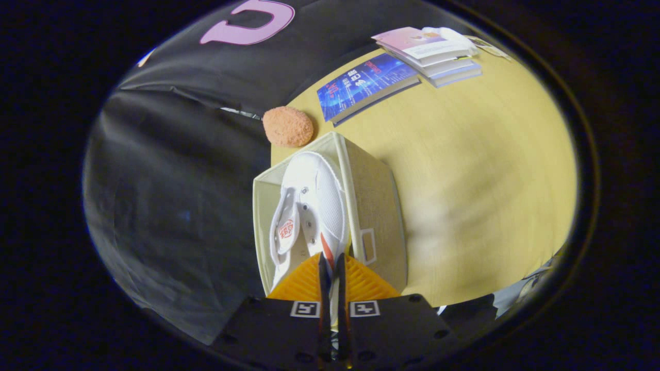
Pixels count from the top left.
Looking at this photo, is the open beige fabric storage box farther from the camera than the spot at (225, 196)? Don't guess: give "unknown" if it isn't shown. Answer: no
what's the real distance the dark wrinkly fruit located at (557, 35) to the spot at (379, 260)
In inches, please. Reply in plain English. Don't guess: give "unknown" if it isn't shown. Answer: unknown
